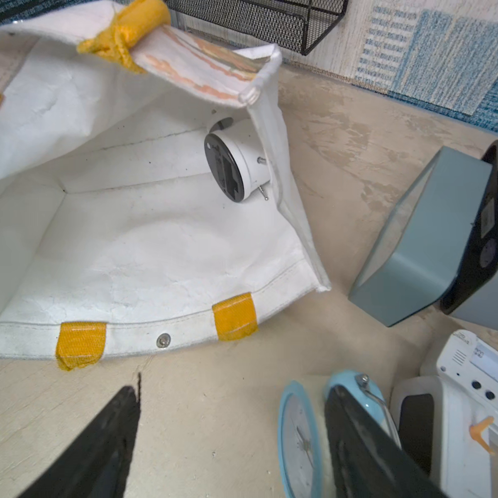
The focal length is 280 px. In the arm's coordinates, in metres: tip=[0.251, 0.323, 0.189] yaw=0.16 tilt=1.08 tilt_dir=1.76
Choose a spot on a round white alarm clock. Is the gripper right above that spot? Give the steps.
Round white alarm clock: at (226, 167)
Going straight down, the gripper lands at: (246, 439)
Error right in the image ≈ -0.016 m
Error up in the image ≈ 0.236 m
Image right, in the arm's axes = (cos(yaw), sin(yaw)) = (cos(0.16), sin(0.16)) = (0.987, 0.159)
Image up, in the arm's axes = (-sin(yaw), cos(yaw)) = (-0.159, 0.987)
Move = error right * image right + error up * image up = -0.016 * (0.987, 0.159) + 0.236 * (-0.159, 0.987) = (-0.053, 0.230) m
Goal = tip + move = (0.251, 0.323) + (-0.053, 0.230) = (0.198, 0.553) m
Distance to move = sqrt((-0.053)^2 + 0.230^2) = 0.236 m
Lined up (within 0.02 m)? 0.236 >= 0.02, so no
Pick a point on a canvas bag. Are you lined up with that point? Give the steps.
Canvas bag: at (118, 241)
Going straight down, the gripper lands at: (246, 439)
Error right in the image ≈ -0.143 m
Error up in the image ≈ 0.179 m
Image right, in the arm's axes = (cos(yaw), sin(yaw)) = (cos(0.16), sin(0.16)) = (0.987, 0.159)
Image up, in the arm's axes = (-sin(yaw), cos(yaw)) = (-0.159, 0.987)
Move = error right * image right + error up * image up = -0.143 * (0.987, 0.159) + 0.179 * (-0.159, 0.987) = (-0.170, 0.154) m
Goal = tip + move = (0.251, 0.323) + (-0.170, 0.154) = (0.081, 0.477) m
Distance to move = sqrt((-0.170)^2 + 0.154^2) = 0.229 m
Lined up (within 0.02 m)? 0.229 >= 0.02, so no
